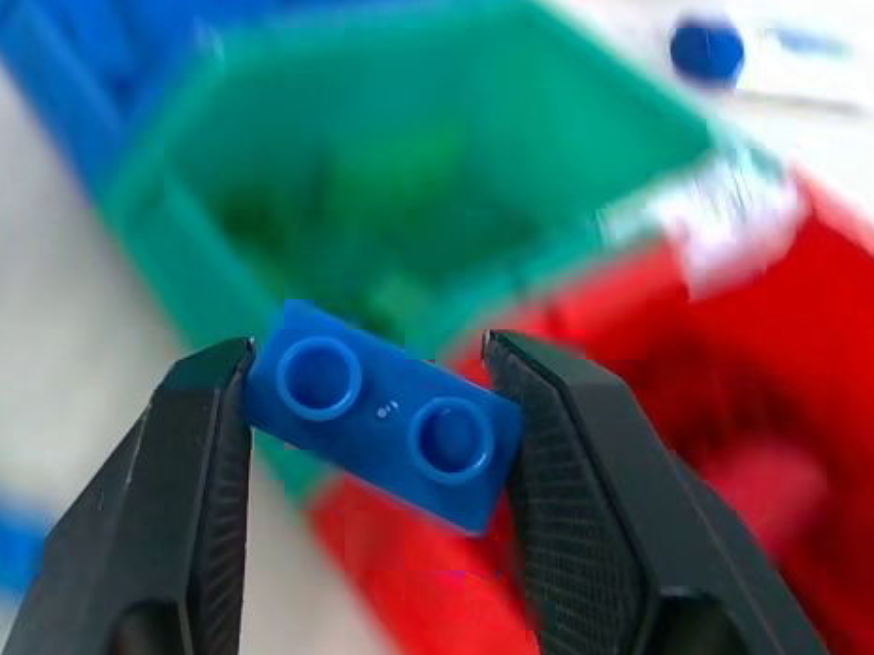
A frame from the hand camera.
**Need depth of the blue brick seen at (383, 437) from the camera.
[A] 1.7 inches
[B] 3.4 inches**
[B]

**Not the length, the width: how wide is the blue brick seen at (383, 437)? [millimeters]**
15 millimeters.

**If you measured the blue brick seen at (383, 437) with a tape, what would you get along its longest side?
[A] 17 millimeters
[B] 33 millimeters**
[B]

